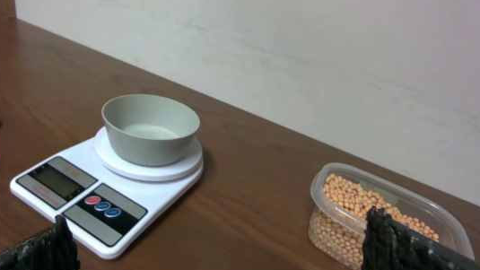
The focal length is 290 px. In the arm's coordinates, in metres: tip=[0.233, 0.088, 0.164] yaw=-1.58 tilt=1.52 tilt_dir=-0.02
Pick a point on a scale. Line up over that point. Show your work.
Scale: pixel (111, 194)
Spot straight below the gripper: below the image
Gap right in the image ≈ -0.085 m
Gap up in the image ≈ 0.190 m
Image right, in the arm's axes = (cos(yaw), sin(yaw)) = (cos(-1.58), sin(-1.58)) = (-0.009, -1.000)
Image up, in the arm's axes = (-sin(yaw), cos(yaw)) = (1.000, -0.009)
Move = gap right * image right + gap up * image up = -0.085 * (-0.009, -1.000) + 0.190 * (1.000, -0.009) = (0.191, 0.083) m
Target = tip + move = (0.233, 0.088) + (0.191, 0.083) = (0.424, 0.171) m
Distance to move = sqrt(0.191^2 + 0.083^2) = 0.208 m
Lined up before the move (within 0.02 m)? 0.208 >= 0.02, so no
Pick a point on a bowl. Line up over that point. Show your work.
Bowl: pixel (151, 124)
Spot straight below the gripper: below the image
Gap right in the image ≈ -0.068 m
Gap up in the image ≈ 0.312 m
Image right, in the arm's axes = (cos(yaw), sin(yaw)) = (cos(-1.58), sin(-1.58)) = (-0.009, -1.000)
Image up, in the arm's axes = (-sin(yaw), cos(yaw)) = (1.000, -0.009)
Move = gap right * image right + gap up * image up = -0.068 * (-0.009, -1.000) + 0.312 * (1.000, -0.009) = (0.313, 0.065) m
Target = tip + move = (0.233, 0.088) + (0.313, 0.065) = (0.546, 0.153) m
Distance to move = sqrt(0.313^2 + 0.065^2) = 0.320 m
Lined up before the move (within 0.02 m)? 0.320 >= 0.02, so no
